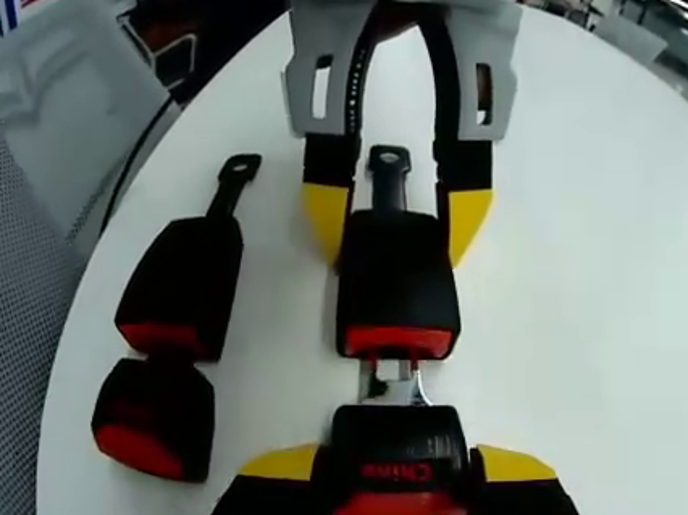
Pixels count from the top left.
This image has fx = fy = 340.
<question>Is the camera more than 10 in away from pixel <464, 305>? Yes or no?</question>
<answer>no</answer>
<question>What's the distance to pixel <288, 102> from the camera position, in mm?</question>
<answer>It's roughly 135 mm from the lens.</answer>
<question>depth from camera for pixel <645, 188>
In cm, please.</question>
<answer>About 24.4 cm.</answer>
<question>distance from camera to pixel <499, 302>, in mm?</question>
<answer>The camera is 169 mm from pixel <499, 302>.</answer>
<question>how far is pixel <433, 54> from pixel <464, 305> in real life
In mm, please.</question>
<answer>Just about 126 mm.</answer>
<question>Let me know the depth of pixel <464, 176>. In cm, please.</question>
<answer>Somewhere near 14.8 cm.</answer>
